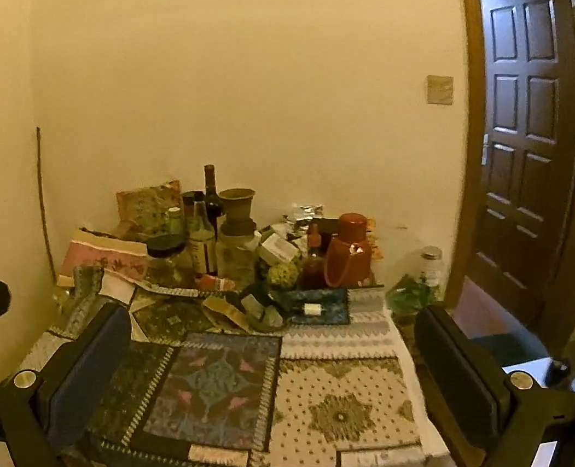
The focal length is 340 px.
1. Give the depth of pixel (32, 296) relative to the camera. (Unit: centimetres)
98.1
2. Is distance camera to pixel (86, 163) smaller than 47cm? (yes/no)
No
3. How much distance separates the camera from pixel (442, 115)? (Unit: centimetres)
89.5
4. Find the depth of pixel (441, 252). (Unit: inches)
42.0
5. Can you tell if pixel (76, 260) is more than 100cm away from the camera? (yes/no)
No
